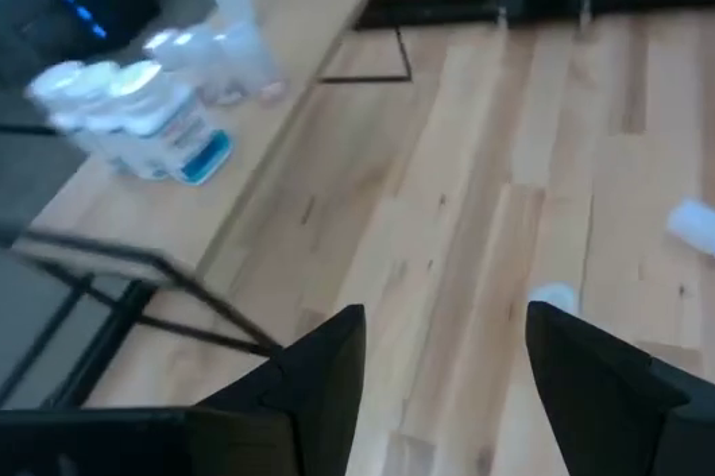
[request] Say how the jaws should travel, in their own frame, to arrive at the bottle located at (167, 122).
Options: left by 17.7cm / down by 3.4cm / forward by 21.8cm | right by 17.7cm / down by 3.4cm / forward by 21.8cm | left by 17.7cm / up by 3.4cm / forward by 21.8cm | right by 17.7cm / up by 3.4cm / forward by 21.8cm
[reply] left by 17.7cm / up by 3.4cm / forward by 21.8cm
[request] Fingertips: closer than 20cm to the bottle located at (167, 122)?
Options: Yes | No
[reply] No
